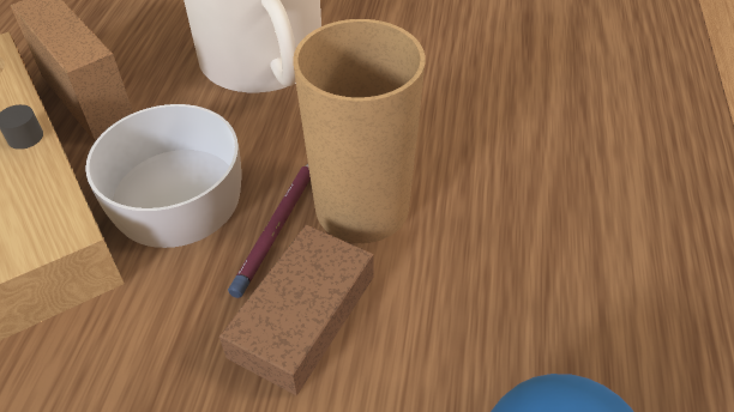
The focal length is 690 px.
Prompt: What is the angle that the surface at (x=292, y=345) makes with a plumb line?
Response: 90°.

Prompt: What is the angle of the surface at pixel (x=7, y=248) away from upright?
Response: 90°.

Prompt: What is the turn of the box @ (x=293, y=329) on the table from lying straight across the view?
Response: 61°.

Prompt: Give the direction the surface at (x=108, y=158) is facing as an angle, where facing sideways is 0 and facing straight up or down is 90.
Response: 4°.

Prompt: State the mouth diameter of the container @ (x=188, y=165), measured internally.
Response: 7.8 centimeters.

